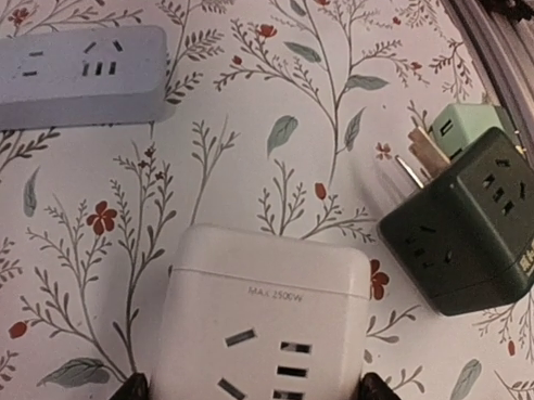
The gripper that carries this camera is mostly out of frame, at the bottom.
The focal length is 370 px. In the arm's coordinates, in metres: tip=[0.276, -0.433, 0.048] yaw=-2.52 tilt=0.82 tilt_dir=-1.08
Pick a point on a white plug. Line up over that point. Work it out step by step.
White plug: at (264, 319)
Where the gripper would land: (254, 396)
Offset right in the image ~ 0.002 m
Offset up in the image ~ 0.021 m
Image right, in the arm's axes = (cos(yaw), sin(yaw)) = (cos(-2.52), sin(-2.52)) = (-0.813, -0.582)
Image up, in the arm's axes = (-sin(yaw), cos(yaw)) = (0.582, -0.813)
Move = offset right * image right + offset up * image up = 0.002 * (-0.813, -0.582) + 0.021 * (0.582, -0.813) = (0.011, -0.018) m
Goal = tip + move = (0.276, -0.433) + (0.011, -0.018) = (0.287, -0.451) m
Length of the move = sqrt(0.011**2 + (-0.018)**2) = 0.021 m
Lined up before the move (within 0.02 m)? 0.021 >= 0.02, so no
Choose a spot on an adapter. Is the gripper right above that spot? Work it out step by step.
Adapter: at (474, 236)
Where the gripper would land: (254, 396)
Offset right in the image ~ 0.078 m
Offset up in the image ~ 0.047 m
Image right, in the arm's axes = (cos(yaw), sin(yaw)) = (cos(-2.52), sin(-2.52)) = (-0.813, -0.582)
Image up, in the arm's axes = (-sin(yaw), cos(yaw)) = (0.582, -0.813)
Move = offset right * image right + offset up * image up = 0.078 * (-0.813, -0.582) + 0.047 * (0.582, -0.813) = (-0.036, -0.084) m
Goal = tip + move = (0.276, -0.433) + (-0.036, -0.084) = (0.240, -0.517) m
Length of the move = sqrt((-0.036)**2 + (-0.084)**2) = 0.091 m
Lined up (within 0.02 m)? 0.091 >= 0.02, so no
